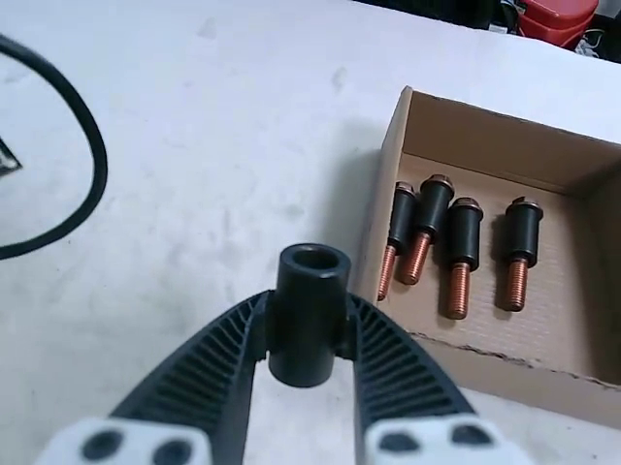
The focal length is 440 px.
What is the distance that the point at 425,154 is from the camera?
0.287 m

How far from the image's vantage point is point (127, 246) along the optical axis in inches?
9.03

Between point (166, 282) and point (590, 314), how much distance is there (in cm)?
22.7

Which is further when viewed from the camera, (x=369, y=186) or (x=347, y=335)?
(x=369, y=186)

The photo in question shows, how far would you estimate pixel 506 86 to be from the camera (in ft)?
1.158

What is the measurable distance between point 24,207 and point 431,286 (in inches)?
8.75

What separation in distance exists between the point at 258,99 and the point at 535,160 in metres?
0.186

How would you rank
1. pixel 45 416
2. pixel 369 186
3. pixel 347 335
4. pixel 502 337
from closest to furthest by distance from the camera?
pixel 347 335
pixel 45 416
pixel 502 337
pixel 369 186

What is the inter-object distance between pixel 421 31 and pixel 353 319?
34.0cm

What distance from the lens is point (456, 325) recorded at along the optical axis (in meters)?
0.227

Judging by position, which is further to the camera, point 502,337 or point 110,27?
point 110,27

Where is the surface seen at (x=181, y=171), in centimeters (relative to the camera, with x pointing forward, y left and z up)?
(26.2, 8.3, 3.7)

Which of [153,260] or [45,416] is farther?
[153,260]

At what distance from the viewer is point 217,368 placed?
0.314ft

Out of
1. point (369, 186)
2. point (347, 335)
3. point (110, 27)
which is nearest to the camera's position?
point (347, 335)

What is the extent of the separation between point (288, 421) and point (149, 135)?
19.0 cm

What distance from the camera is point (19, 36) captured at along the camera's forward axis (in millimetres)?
314

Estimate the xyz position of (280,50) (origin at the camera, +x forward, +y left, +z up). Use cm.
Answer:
(34.1, 3.1, 14.2)

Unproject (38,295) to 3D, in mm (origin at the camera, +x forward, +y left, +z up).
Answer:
(208, 134, -30)

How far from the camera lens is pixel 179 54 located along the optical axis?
1.059 feet

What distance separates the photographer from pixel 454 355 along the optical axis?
0.590 feet

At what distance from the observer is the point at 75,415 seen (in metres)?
0.182

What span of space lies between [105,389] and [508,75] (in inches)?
14.25
